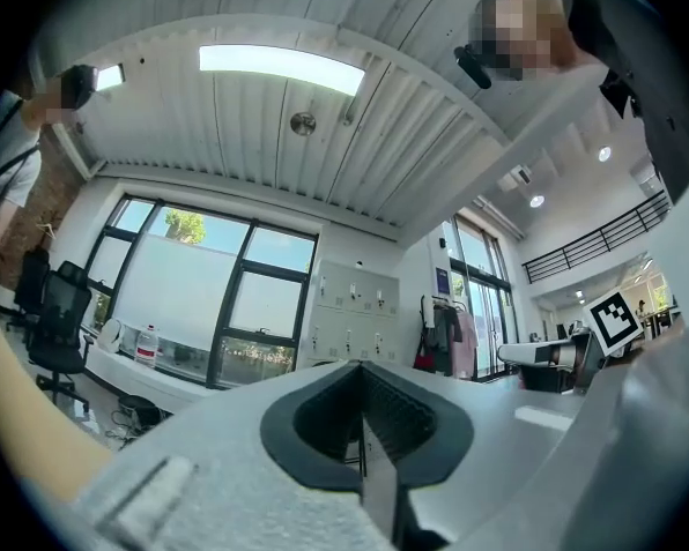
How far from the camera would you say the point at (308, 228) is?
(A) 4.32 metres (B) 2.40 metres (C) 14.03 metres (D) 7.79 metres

(B)

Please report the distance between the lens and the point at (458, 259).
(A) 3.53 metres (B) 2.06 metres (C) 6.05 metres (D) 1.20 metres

(A)

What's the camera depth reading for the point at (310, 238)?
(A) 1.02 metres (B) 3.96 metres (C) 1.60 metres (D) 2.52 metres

(D)

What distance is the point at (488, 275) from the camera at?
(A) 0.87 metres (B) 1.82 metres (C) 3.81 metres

(C)

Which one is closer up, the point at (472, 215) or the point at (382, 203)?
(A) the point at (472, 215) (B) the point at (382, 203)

(B)

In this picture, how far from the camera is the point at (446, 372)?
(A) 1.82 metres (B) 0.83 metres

(A)

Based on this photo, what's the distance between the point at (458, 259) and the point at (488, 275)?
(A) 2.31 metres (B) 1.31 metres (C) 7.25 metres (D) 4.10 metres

(B)

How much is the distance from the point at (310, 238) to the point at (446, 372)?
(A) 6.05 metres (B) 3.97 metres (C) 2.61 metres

(C)

